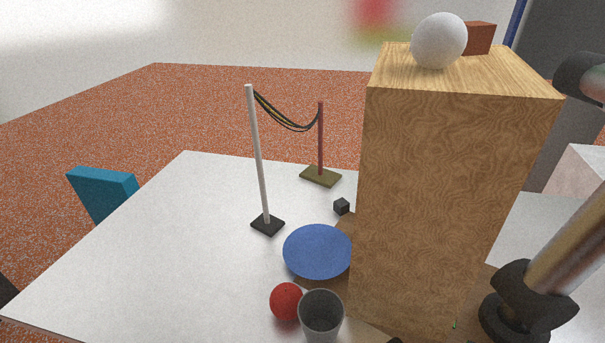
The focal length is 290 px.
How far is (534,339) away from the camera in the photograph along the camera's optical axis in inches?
21.53

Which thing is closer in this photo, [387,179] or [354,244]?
[387,179]

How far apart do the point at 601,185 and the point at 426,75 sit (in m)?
0.325

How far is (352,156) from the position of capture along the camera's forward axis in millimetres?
2702

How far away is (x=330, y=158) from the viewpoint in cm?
267.4

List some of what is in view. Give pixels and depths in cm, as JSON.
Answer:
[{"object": "cube", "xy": [479, 38], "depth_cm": 42.9}, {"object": "cup", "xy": [320, 315], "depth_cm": 61.8}, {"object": "plate", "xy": [317, 251], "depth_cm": 76.9}]

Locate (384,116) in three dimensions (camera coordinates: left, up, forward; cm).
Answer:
(-10.0, 6.8, 36.0)

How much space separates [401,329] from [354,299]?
117 millimetres

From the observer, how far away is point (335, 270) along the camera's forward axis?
0.709 meters

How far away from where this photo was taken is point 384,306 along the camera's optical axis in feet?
1.873

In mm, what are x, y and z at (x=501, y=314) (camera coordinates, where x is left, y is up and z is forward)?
(-388, -278, 574)

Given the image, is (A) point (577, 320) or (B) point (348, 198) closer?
(A) point (577, 320)

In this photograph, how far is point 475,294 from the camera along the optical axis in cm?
66.2

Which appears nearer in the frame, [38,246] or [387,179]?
[387,179]

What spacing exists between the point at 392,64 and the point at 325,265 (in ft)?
1.649

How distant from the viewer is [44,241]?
77.12 inches

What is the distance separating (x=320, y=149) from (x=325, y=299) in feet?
1.643

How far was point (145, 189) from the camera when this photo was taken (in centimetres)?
102.4
